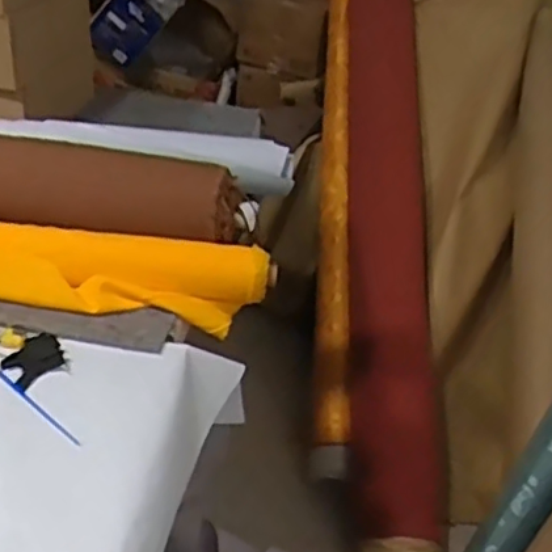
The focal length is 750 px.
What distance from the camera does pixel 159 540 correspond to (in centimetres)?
61.9

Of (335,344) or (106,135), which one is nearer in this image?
(106,135)

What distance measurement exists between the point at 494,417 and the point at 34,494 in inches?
47.05

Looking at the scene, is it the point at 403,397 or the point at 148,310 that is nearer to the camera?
the point at 148,310

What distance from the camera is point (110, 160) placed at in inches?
35.55

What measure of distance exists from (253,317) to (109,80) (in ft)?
2.815

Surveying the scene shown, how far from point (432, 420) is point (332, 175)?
0.647m

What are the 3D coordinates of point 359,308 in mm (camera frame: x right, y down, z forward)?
(190, 74, 1692)

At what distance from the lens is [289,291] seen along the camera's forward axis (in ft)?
6.408

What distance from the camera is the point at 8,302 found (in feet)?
2.744

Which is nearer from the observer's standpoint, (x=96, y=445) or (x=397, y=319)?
(x=96, y=445)

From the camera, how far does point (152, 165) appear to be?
2.900ft

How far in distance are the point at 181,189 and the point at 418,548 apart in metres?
0.836

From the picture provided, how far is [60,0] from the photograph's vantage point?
4.023 ft

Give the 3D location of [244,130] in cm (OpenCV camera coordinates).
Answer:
(-5.6, -25.7, 133.8)

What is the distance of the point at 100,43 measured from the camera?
2.190 metres

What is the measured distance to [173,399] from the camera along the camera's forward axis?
0.738 meters

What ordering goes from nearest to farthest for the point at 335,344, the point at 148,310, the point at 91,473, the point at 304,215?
the point at 91,473
the point at 148,310
the point at 335,344
the point at 304,215

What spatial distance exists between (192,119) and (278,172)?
0.389 metres

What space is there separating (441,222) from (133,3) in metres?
1.067

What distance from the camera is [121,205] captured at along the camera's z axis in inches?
36.35

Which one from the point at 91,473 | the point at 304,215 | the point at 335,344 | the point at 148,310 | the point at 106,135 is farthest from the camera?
the point at 304,215

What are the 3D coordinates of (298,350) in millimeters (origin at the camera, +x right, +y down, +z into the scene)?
(56, 189, 1884)
